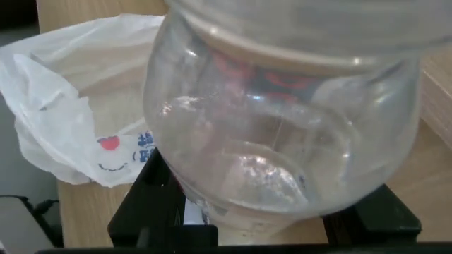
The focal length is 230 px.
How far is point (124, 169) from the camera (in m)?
0.28
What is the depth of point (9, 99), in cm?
26.9
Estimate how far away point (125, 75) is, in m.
0.41
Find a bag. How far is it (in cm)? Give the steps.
Location: (73, 70)
Endpoints: (70, 182), (82, 23)
Apparent size = sqrt((82 - 70)**2 + (182 - 23)**2) = 159 px
Real size ~ 23.0 cm
Depth = focal length * real size / apparent size = 230 * 23.0 / 159 = 33.3 cm
